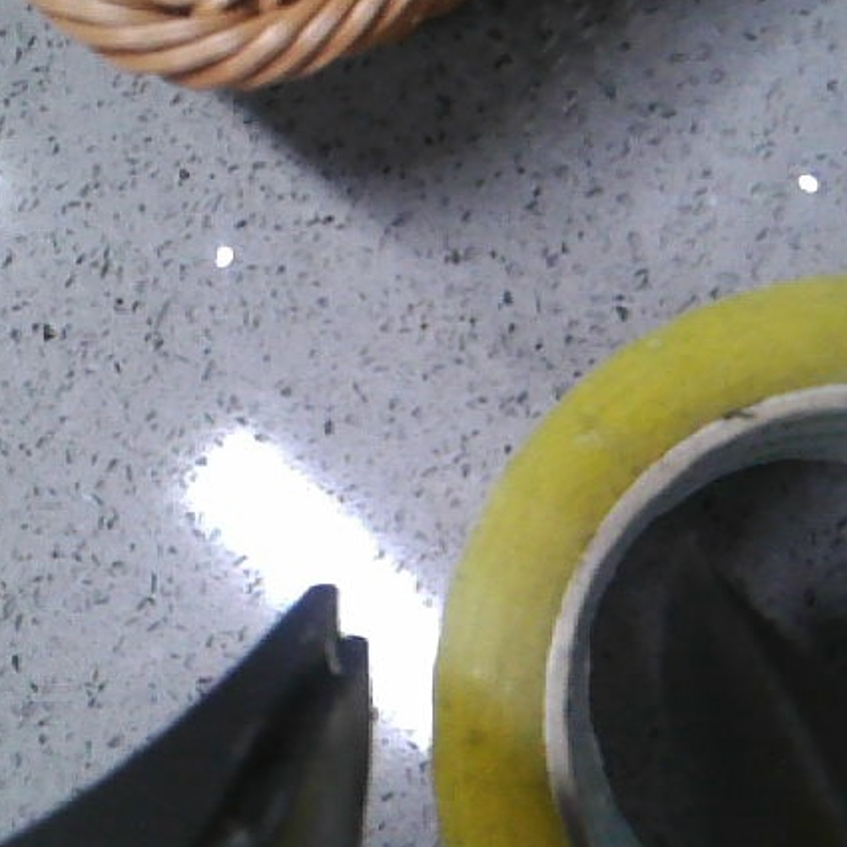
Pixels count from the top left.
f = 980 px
Ignoring left-right and up-down, how far ahead of the fingers along the gripper's axis is the yellow basket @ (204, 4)? Measure in cm. Roughly 4.4 cm.
Calculate the end-effector-frame translation, excluding approach, that aligns the gripper with the yellow basket. Measure in cm. Left 4.2 cm; up 7.1 cm.
